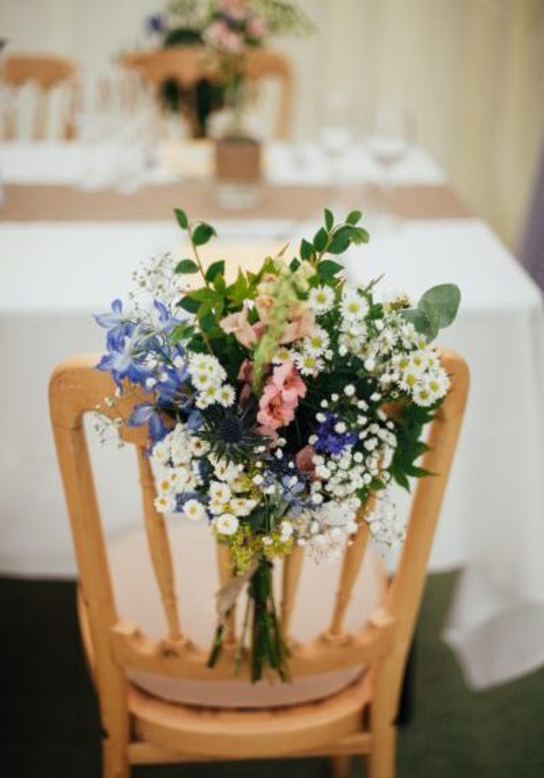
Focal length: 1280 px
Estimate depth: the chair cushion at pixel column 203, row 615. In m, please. roughly 1.562 meters
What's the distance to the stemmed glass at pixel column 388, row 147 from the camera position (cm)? roughly 201.7 centimeters
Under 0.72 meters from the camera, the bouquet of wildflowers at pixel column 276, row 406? no
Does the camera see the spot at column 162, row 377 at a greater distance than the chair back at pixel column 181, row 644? no
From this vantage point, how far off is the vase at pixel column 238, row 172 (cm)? roughly 212.2 centimeters
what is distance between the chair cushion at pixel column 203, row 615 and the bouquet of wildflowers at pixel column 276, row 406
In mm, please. roughly 481 millimeters
